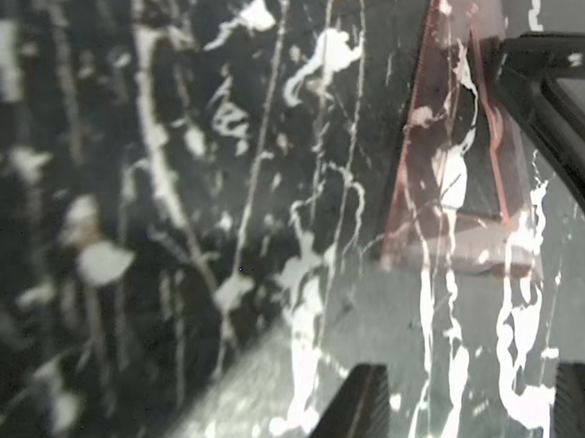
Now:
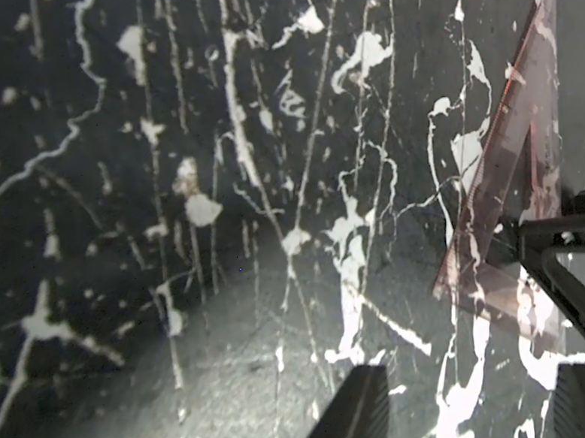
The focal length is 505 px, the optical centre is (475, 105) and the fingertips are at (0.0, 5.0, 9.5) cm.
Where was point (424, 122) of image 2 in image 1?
[398, 136]
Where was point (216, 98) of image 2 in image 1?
[124, 116]
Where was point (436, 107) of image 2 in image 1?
[413, 119]
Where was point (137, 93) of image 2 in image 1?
[5, 113]
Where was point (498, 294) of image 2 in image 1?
[477, 328]
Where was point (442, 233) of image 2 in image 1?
[417, 266]
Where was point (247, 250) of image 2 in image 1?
[168, 309]
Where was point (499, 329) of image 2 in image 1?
[478, 368]
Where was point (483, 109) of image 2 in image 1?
[468, 119]
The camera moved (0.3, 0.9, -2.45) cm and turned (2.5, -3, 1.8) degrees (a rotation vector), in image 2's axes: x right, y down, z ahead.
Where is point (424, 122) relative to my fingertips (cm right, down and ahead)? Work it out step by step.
Same point in image 1: (398, 136)
Lens distortion: small
Corrected for the turn = (398, 136) rotated by (-2.5, 3, -1.8) degrees = (426, 160)
Parallax in y = 160 − 122 = 38 px
Pixels from centre = 160 − 105 = 55 px
Depth = (focal length × move down − pixels from centre × move ahead) / parallax = (505 × 0.9 − 55 × (-2.45)) / 38 = (454.5 − (-134.75)) / 38 = 589.25 / 38 = 15.5 cm
Right of the camera = (x − centre x) × depth / focal length = (424 − 475) × 15.5 / 505 = -1.6 cm
Down from the camera = (y − centre y) × depth / focal length = (122 − 105) × 15.5 / 505 = 0.5 cm
From the fingertips = (right, down, depth) − fingertips = (-1.6, 0.5, 15.5) − (0.0, 5.0, 9.5) = (-1.6, -4.5, 6.0) cm
Between the fingers? no
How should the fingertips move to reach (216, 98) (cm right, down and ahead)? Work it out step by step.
Same point in image 1: (124, 116)
Lens distortion: small
Corrected for the turn = (124, 116) rotated by (-2.5, 3, -1.8) degrees = (162, 148)
Parallax in x = 162 − 216 = -54 px
Pixels from centre = 162 − 475 = -313 px
Depth = (focal length × move right − pixels from centre × move ahead) / parallax = (505 × 0.3 − (-313) × (-2.45)) / (-54) = (151.5 − 766.85) / (-54) = -615.35 / (-54) = 11.4 cm
Right of the camera = (x − centre x) × depth / focal length = (216 − 475) × 11.4 / 505 = -5.8 cm
Down from the camera = (y − centre y) × depth / focal length = (98 − 105) × 11.4 / 505 = -0.2 cm
From the fingertips = (right, down, depth) − fingertips = (-5.8, -0.2, 11.4) − (0.0, 5.0, 9.5) = (-5.8, -5.2, 1.9) cm
Between the fingers? no
